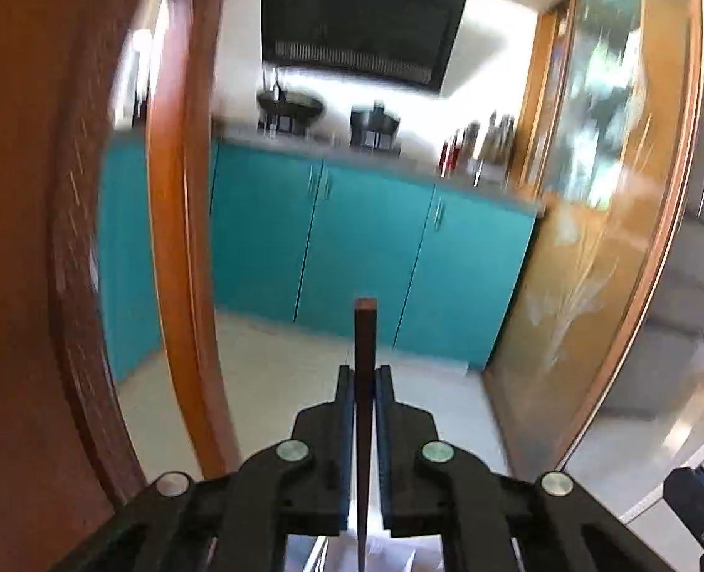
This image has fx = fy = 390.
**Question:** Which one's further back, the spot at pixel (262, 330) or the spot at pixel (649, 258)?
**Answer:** the spot at pixel (262, 330)

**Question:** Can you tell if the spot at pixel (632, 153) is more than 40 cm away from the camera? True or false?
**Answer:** true

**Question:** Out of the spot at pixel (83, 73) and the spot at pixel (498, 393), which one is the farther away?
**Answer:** the spot at pixel (498, 393)

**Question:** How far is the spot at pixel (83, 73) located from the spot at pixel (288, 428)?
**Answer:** about 111.7 cm

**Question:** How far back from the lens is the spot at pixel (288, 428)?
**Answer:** about 110.2 cm

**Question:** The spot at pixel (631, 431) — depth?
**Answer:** about 132.8 cm

